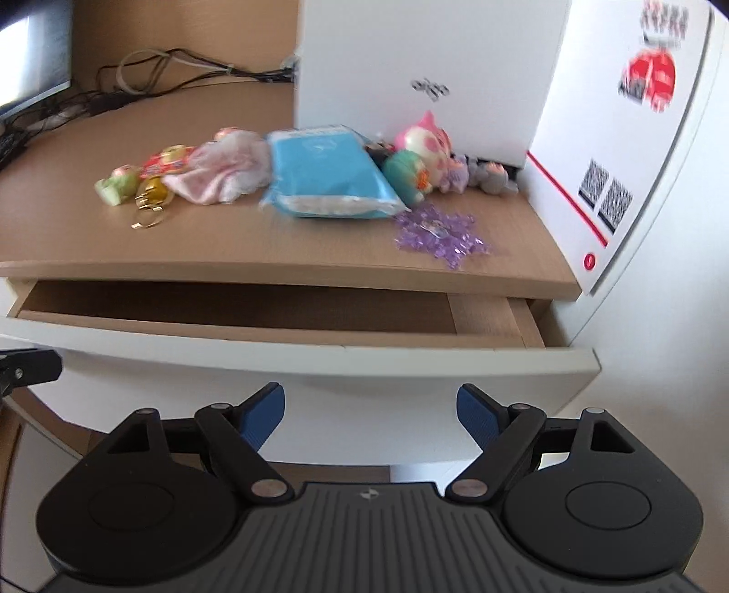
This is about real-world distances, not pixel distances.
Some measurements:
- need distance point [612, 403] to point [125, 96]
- 34.4 in
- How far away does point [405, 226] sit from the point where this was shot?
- 8.3 in
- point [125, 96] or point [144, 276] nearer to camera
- point [144, 276]
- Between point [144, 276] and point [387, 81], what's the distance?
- 9.1 in
